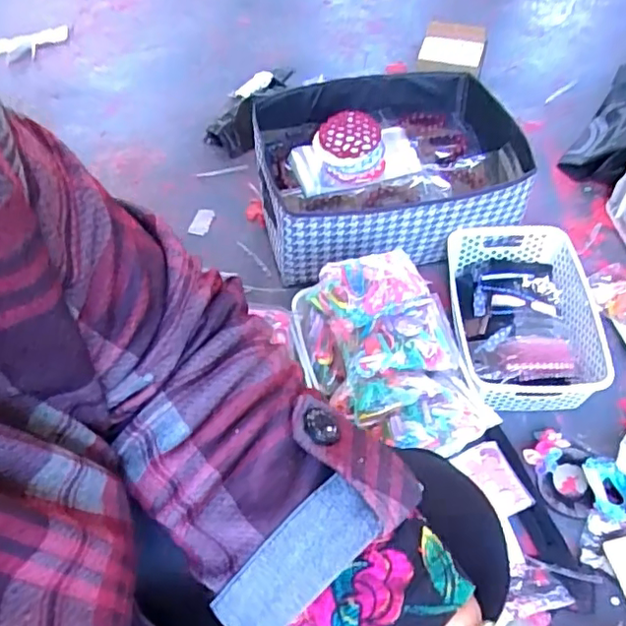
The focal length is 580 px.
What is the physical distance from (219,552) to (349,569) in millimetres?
62

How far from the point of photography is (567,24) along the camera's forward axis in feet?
4.62

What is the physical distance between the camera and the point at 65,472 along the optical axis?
0.735ft

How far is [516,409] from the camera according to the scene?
83.7 cm

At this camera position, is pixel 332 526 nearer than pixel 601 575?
Yes

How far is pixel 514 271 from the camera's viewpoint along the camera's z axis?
95.7 centimetres

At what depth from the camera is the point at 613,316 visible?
2.955 ft

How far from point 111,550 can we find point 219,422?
0.07 meters

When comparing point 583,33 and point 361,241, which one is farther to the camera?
point 583,33

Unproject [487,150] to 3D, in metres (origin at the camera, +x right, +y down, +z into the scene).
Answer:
(0.297, -0.277, 0.991)

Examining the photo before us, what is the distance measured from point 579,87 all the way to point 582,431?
0.79m

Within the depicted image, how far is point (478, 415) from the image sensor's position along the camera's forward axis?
0.72 m

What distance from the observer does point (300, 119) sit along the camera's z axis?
1.06 metres

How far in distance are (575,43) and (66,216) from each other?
1.46 metres

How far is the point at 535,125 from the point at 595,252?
13.54 inches

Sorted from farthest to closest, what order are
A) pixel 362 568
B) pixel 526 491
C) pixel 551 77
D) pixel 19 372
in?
pixel 551 77 → pixel 526 491 → pixel 362 568 → pixel 19 372

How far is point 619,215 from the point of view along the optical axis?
40.60 inches

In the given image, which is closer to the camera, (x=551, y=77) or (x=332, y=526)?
(x=332, y=526)

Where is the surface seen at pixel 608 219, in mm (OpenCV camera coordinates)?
(543, -173, 1070)

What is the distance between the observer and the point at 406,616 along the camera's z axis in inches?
8.55

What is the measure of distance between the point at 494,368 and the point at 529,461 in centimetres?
13.2

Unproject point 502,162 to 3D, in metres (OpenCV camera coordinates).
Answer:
(0.320, -0.253, 0.983)

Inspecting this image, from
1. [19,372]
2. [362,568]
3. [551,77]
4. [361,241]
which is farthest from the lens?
[551,77]
